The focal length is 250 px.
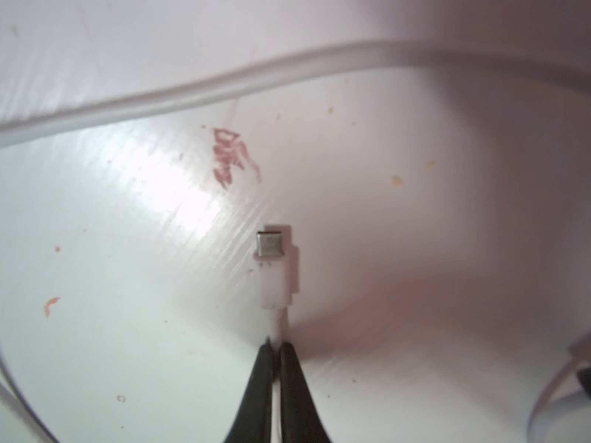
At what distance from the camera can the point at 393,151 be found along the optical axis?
0.070 metres

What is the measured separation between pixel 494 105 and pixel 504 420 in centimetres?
11.9

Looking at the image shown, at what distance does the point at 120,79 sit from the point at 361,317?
10.1 centimetres

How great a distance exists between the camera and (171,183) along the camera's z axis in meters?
0.072

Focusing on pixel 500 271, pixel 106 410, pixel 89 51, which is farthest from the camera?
pixel 106 410

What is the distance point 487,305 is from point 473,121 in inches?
2.29

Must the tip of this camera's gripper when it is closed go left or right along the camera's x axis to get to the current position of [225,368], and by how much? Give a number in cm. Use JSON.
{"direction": "left", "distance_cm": 2.1}

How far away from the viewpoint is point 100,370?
102 mm

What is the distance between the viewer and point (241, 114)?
65 mm

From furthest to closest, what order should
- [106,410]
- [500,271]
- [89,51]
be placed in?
[106,410] > [500,271] > [89,51]

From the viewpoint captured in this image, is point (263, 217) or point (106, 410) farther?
point (106, 410)

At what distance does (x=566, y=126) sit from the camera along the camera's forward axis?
69 millimetres

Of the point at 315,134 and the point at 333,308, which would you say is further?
the point at 333,308

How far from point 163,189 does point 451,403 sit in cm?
13.5

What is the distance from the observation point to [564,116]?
6.8cm

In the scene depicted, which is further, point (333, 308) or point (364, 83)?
point (333, 308)

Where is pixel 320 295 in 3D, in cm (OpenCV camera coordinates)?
(0.8, 2.4, 8.8)

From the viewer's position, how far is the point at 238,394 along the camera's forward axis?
107 mm

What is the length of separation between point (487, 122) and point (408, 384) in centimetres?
9.2

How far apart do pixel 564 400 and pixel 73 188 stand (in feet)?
0.631

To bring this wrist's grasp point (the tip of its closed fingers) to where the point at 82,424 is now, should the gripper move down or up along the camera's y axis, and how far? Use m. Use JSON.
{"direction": "down", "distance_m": 0.045}

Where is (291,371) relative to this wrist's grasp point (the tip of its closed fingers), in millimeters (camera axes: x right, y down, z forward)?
(7, -5, -17)

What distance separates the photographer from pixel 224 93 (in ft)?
0.208

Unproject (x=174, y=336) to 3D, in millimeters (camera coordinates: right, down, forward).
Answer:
(-48, 42, 95)

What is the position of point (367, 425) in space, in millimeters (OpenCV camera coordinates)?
(31, 83, 114)

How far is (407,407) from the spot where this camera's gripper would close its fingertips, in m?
0.061

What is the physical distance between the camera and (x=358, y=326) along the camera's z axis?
3.67 inches
